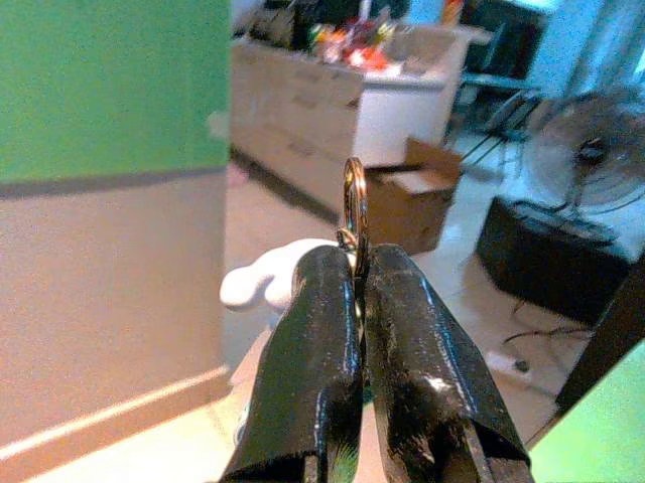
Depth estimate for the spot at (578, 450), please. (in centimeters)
Estimated at 39.9 centimeters.
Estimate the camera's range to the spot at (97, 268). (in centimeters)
Roughly 72.2 centimeters.
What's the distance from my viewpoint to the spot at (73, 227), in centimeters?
It's 66.8 centimeters away.
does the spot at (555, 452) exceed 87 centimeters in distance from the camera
no
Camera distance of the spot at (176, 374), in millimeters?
914 millimeters, roughly.
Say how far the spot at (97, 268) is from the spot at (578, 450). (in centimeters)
Looks like 73.9 centimeters.
